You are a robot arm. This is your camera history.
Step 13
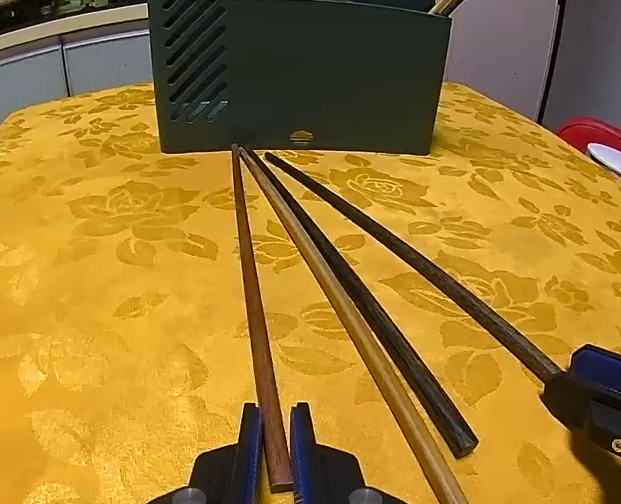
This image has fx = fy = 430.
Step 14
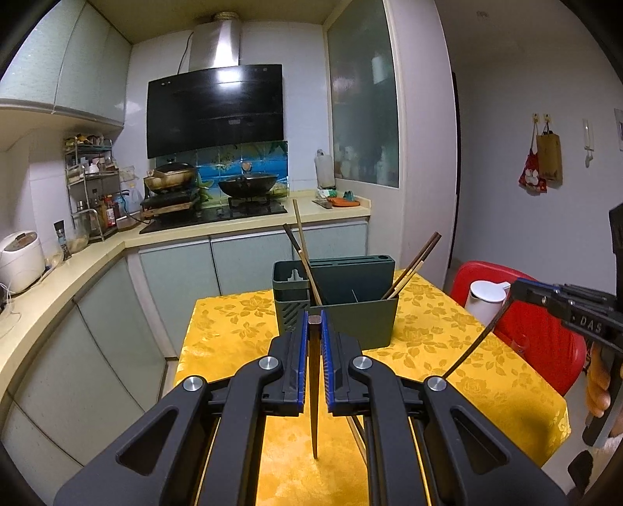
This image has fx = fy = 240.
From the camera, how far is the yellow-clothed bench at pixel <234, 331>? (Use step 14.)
About 19.3 inches
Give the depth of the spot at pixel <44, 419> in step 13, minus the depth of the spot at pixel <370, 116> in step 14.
-33.6 inches
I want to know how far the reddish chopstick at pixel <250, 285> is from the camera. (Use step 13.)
About 7.1 inches
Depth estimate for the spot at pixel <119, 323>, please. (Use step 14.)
About 28.7 inches
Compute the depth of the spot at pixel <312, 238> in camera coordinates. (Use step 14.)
About 43.7 inches
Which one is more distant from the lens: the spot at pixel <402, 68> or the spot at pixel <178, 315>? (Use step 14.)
The spot at pixel <178, 315>
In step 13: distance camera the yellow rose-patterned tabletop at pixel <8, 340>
About 5.6 inches
